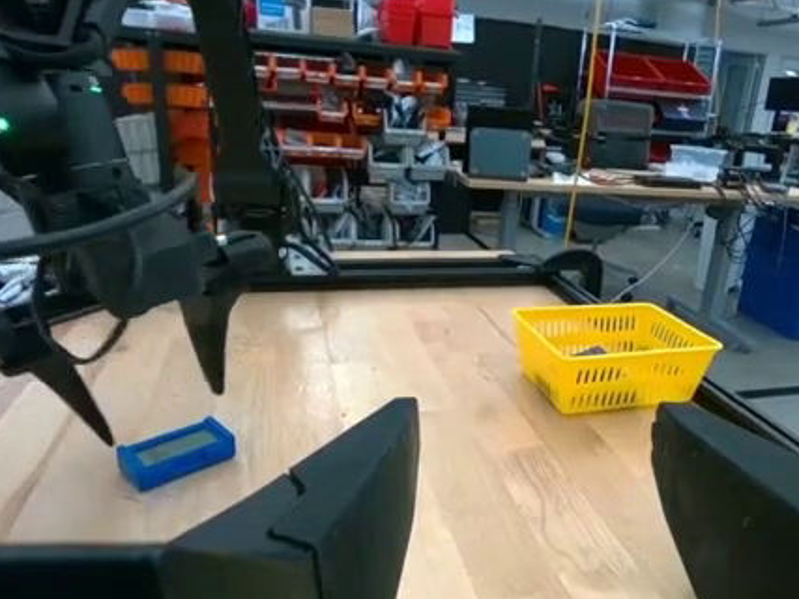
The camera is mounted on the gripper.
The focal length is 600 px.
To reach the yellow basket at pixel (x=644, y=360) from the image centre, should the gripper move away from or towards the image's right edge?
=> towards
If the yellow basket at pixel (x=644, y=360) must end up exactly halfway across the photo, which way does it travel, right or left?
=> left
